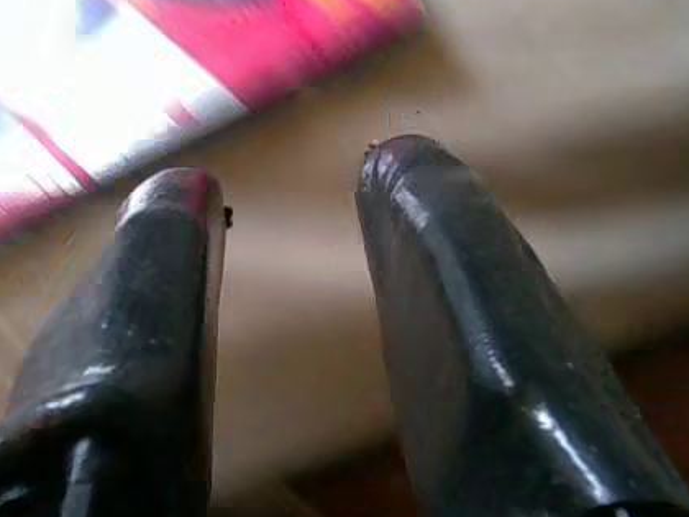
The real-world distance between the spot at (x=504, y=9) and the spot at (x=30, y=163) is approximately 13.3 cm.
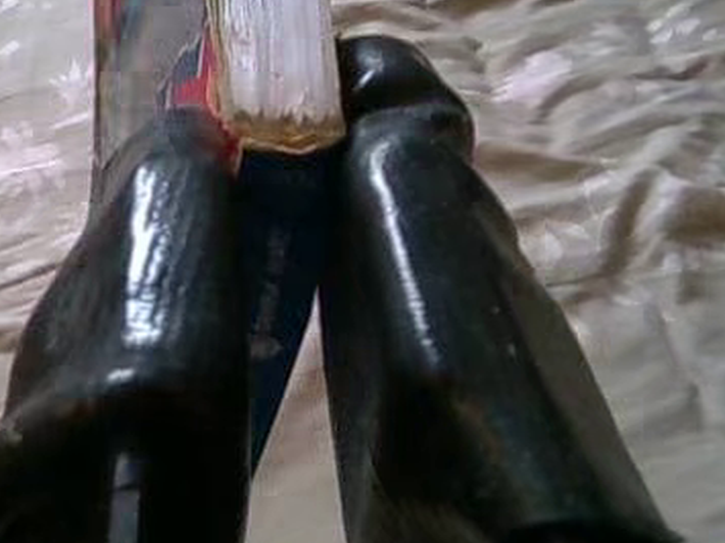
The real-world distance between the spot at (x=27, y=350) and the spot at (x=276, y=39) is approximately 3.9 cm.
